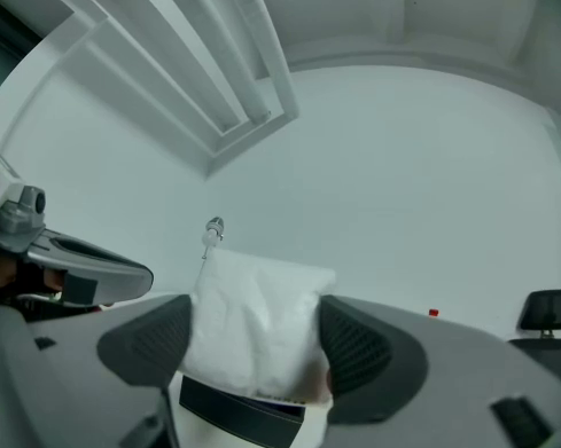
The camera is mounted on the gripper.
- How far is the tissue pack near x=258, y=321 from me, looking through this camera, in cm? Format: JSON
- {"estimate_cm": 8.2}
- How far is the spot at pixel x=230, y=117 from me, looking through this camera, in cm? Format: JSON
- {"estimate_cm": 101.0}
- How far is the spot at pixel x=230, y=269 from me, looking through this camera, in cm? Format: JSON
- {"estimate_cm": 9.9}
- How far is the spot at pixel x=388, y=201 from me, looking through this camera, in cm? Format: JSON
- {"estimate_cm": 67.8}
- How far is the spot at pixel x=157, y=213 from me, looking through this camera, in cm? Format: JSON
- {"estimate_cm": 70.8}
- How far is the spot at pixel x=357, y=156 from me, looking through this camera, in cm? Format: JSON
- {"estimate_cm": 76.5}
